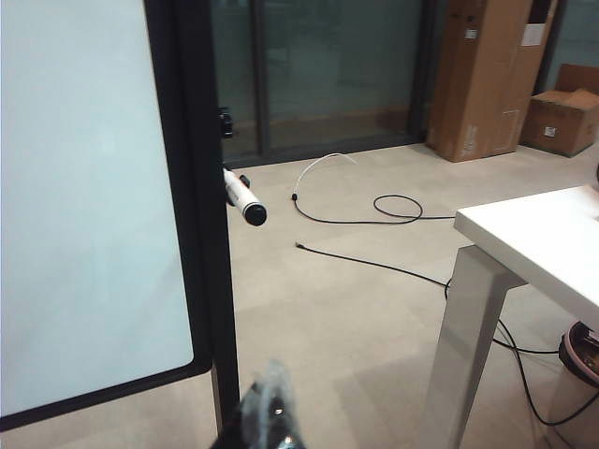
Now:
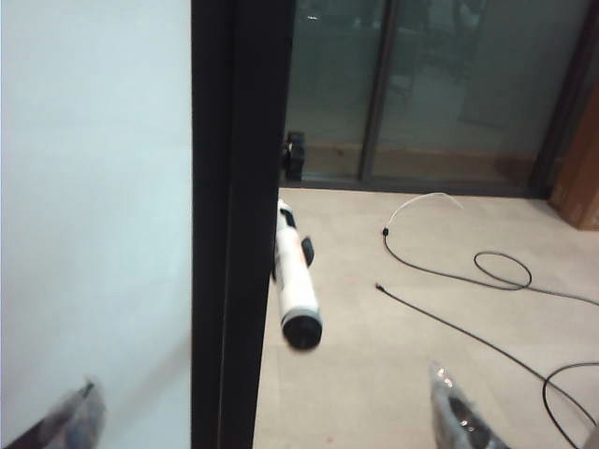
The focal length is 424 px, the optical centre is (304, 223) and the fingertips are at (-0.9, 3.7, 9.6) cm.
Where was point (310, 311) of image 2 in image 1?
[258, 202]
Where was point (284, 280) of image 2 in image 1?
[237, 194]
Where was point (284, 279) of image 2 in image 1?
[236, 194]
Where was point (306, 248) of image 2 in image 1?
[243, 180]
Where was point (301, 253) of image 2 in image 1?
[242, 183]
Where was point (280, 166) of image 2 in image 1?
[222, 124]
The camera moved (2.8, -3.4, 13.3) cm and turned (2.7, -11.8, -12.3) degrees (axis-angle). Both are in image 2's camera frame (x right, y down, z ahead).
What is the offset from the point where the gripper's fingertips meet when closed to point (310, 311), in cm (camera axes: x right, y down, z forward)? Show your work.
In image 1: (258, 202)
Lens distortion: small
Corrected for the turn = (258, 202) rotated by (-2.7, 11.8, 12.3) degrees = (348, 222)
Disparity in y = 222 − 311 = -89 px
Pixels from centre = 222 − 223 = -1 px
Depth = (focal length × move down − pixels from centre × move ahead) / disparity = (424 × (-3.4) − (-1) × 13.3) / (-89) = (-1441.6 − (-13.3)) / (-89) = -1428.3 / (-89) = 16.0 cm
Right of the camera = (x − centre x) × depth / focal length = (310 − 304) × 16.0 / 424 = 0.2 cm
Down from the camera = (y − centre y) × depth / focal length = (311 − 223) × 16.0 / 424 = 3.3 cm
Offset = (right, down, depth) − fingertips = (0.2, 3.3, 16.0) − (-0.9, 3.7, 9.6) = (1.1, -0.4, 6.4) cm
Between the fingers? no
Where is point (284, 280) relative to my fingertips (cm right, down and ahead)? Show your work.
In image 1: (237, 194)
Lens distortion: small
Corrected for the turn = (237, 194) rotated by (-2.7, 11.8, 12.3) degrees = (330, 210)
Disparity in y = 210 − 280 = -70 px
Pixels from centre = 210 − 223 = -13 px
Depth = (focal length × move down − pixels from centre × move ahead) / disparity = (424 × (-3.4) − (-13) × 13.3) / (-70) = (-1441.6 − (-172.9)) / (-70) = -1268.7 / (-70) = 18.1 cm
Right of the camera = (x − centre x) × depth / focal length = (284 − 304) × 18.1 / 424 = -0.9 cm
Down from the camera = (y − centre y) × depth / focal length = (280 − 223) × 18.1 / 424 = 2.4 cm
Offset = (right, down, depth) − fingertips = (-0.9, 2.4, 18.1) − (-0.9, 3.7, 9.6) = (0.0, -1.3, 8.5) cm
Between the fingers? no
